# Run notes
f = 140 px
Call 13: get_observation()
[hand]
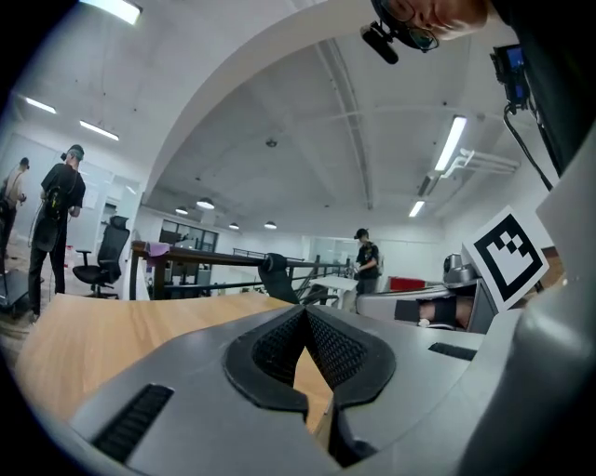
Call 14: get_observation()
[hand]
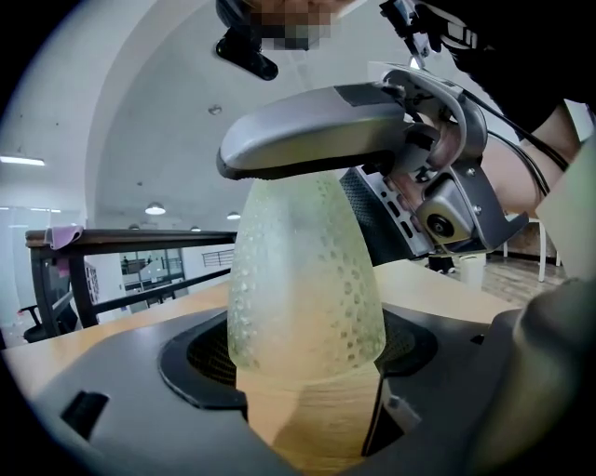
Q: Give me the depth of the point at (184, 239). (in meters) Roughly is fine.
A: 0.5 m
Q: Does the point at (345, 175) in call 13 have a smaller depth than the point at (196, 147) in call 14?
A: nope
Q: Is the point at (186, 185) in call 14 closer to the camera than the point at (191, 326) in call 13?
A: nope
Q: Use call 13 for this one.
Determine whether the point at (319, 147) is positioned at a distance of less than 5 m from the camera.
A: yep
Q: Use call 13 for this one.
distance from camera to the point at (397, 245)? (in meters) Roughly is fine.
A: 4.8 m
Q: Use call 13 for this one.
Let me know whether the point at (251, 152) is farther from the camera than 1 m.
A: yep
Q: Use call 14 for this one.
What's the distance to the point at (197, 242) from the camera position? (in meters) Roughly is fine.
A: 0.6 m
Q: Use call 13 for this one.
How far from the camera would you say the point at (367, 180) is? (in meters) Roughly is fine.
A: 3.5 m
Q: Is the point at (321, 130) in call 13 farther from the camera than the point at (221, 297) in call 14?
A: yep
